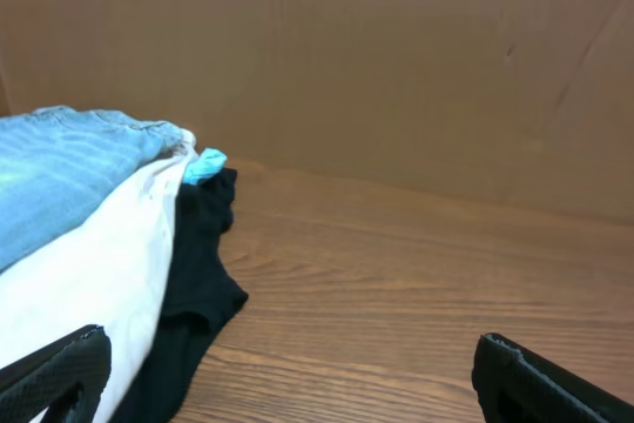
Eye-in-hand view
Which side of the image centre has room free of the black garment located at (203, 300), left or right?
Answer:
Right
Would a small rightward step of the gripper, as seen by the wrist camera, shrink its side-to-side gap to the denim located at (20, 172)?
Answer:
No
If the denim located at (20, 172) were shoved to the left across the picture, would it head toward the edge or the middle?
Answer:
The edge
